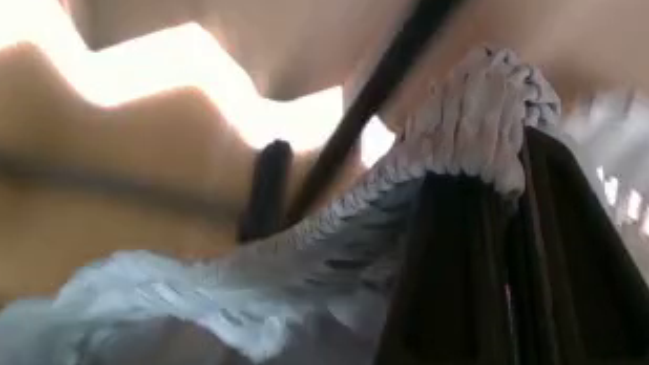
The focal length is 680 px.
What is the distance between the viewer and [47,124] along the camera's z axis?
30.01 inches

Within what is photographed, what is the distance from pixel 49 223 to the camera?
2.421 ft

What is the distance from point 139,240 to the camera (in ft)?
2.461

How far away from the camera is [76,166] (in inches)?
29.80
